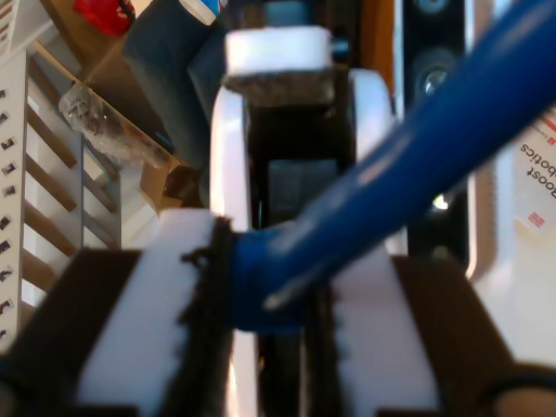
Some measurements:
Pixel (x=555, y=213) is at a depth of 1.33 m.
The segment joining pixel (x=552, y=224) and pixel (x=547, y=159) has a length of 0.14 m.
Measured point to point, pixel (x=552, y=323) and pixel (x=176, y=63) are 1.25 m apart.
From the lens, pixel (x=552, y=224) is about 1.32 m away.
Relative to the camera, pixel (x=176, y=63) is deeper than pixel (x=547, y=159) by 0.59 m.
